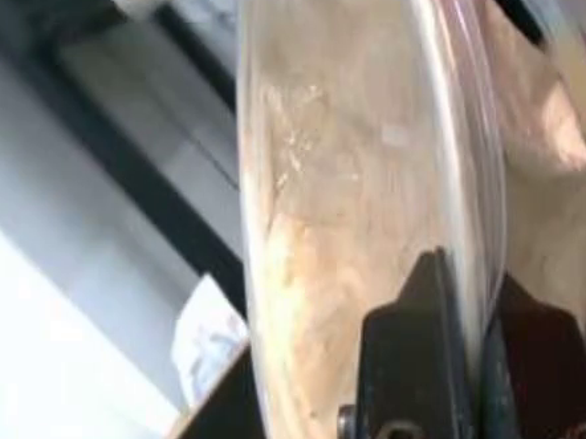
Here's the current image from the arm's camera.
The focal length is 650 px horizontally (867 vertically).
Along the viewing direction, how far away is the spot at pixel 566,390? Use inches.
3.7 in
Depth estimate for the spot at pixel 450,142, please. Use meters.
0.117 m
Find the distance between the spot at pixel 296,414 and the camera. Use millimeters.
206 mm
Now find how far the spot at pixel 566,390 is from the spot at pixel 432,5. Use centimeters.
6.0 cm
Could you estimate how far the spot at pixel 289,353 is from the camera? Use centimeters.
21.1 cm
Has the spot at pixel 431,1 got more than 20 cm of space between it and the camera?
no
